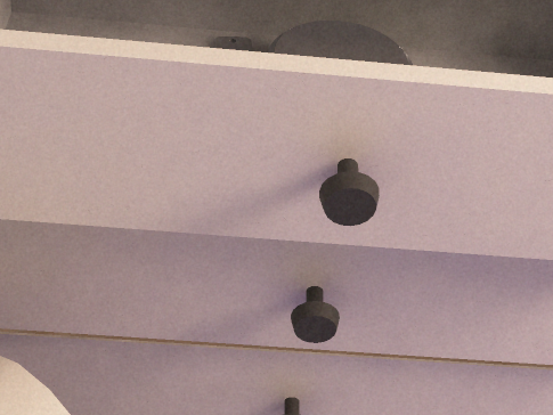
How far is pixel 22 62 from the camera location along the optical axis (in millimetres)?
437

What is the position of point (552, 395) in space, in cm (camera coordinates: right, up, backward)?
(18.5, -12.5, -67.6)

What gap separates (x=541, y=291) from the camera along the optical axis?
585 millimetres

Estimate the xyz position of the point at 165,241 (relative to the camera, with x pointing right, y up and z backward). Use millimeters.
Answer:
(-61, -18, -559)

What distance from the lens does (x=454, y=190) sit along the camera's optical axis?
0.487 meters

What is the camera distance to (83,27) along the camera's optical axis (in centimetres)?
62.5

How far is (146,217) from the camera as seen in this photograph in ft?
1.647

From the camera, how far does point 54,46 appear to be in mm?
433

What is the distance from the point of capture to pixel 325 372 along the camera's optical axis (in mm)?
661

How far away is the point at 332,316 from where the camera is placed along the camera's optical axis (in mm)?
563

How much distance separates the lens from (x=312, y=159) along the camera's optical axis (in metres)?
0.474
